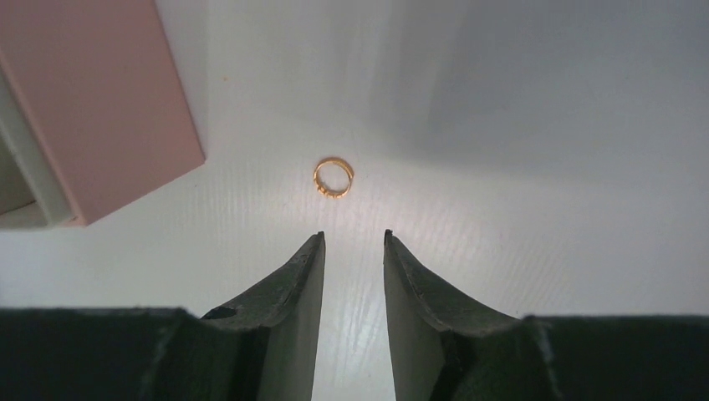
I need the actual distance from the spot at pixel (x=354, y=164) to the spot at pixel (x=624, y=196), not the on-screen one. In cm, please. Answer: 12.3 cm
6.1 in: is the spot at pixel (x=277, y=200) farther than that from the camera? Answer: Yes
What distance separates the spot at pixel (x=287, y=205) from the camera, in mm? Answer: 203 mm
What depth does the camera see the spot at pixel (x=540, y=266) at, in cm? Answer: 18.1 cm
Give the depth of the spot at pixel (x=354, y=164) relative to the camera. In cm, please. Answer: 18.3 cm
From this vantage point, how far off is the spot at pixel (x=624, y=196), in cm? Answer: 15.7 cm
